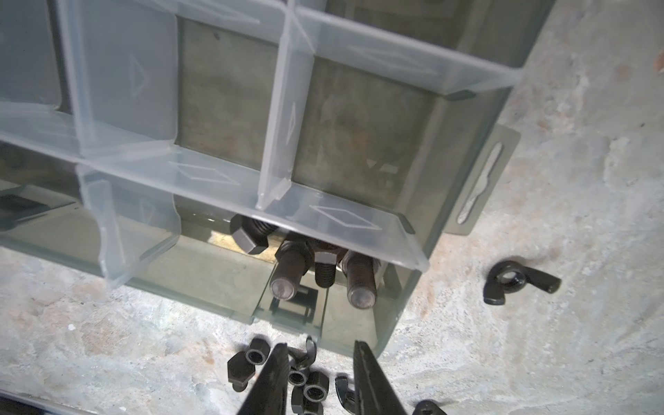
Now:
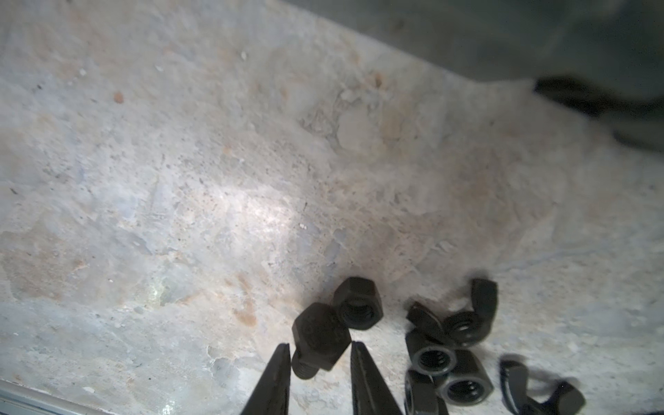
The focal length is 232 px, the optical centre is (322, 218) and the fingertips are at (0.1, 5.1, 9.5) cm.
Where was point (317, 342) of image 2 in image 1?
[236, 372]
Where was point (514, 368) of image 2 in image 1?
[339, 380]
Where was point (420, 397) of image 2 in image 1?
[295, 399]
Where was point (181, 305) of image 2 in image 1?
[175, 355]
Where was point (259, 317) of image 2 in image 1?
[215, 360]
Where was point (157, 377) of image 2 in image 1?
[164, 397]
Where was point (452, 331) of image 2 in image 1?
[299, 363]
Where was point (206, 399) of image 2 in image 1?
[193, 409]
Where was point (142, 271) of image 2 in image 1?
[155, 339]
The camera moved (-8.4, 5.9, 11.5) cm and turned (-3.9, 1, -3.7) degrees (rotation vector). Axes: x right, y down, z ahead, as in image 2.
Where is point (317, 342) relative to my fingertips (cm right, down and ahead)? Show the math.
Match in image 1: (236, 372)
Lens distortion: small
Corrected for the turn = (236, 372) rotated by (3.9, -1, 3.7) degrees = (226, 345)
Parallax in x = 226 - 317 = -91 px
Pixels from centre = 226 - 322 = -96 px
Depth = (focal length * move right - pixels from centre * move ahead) / parallax = (232 * (-8.4) - (-96) * 11.5) / (-91) = (-1948.8 - (-1104)) / (-91) = -844.8 / (-91) = 9.3 cm
Right of the camera ~ -0.2 cm
Down from the camera ~ 4.7 cm
From the fingertips = (right, down, depth) - fingertips = (-0.2, 4.7, 9.3) - (0.1, 5.1, 9.5) = (-0.3, -0.4, -0.2) cm
Between the fingers? yes
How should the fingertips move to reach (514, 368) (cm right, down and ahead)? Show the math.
Match in image 1: (339, 380)
Lens distortion: small
Corrected for the turn = (339, 380) rotated by (3.9, -1, 3.7) degrees = (325, 358)
Parallax in x = 325 - 514 = -189 px
Pixels from centre = 325 - 322 = 3 px
Depth = (focal length * move right - pixels from centre * move ahead) / parallax = (232 * (-8.4) - 3 * 11.5) / (-189) = (-1948.8 - 34.5) / (-189) = -1983.3 / (-189) = 10.5 cm
Right of the camera ~ 8.7 cm
Down from the camera ~ 6.3 cm
From the fingertips = (right, down, depth) - fingertips = (8.7, 6.3, 10.5) - (0.1, 5.1, 9.5) = (8.6, 1.2, 1.0) cm
Between the fingers? no
